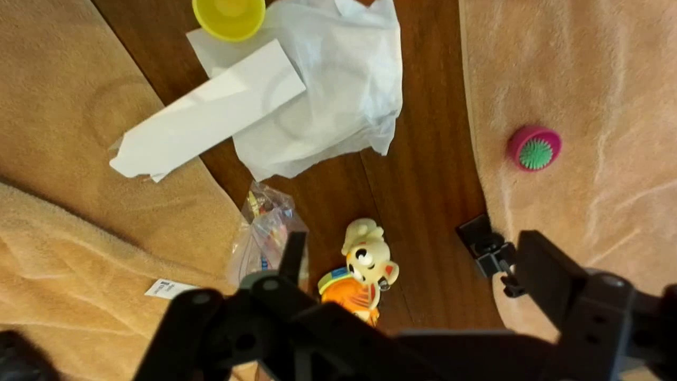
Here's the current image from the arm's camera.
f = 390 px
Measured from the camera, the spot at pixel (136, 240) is 0.49 m away.
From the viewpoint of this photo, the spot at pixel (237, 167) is 0.46 m away.
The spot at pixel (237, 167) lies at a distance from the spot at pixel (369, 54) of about 0.20 m.
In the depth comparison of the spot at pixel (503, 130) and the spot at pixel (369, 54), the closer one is the spot at pixel (369, 54).
